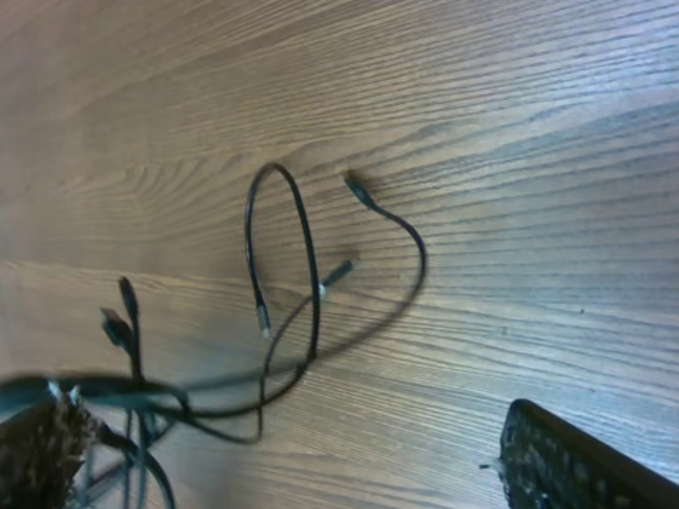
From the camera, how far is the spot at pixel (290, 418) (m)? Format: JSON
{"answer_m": 0.450}
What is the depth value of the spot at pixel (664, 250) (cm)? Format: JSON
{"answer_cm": 26.5}
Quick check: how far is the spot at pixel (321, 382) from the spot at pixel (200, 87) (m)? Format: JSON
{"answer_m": 0.295}
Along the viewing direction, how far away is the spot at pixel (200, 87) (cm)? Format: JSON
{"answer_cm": 42.2}
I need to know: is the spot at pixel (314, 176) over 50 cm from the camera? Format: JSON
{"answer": false}
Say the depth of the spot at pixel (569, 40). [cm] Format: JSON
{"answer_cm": 26.6}
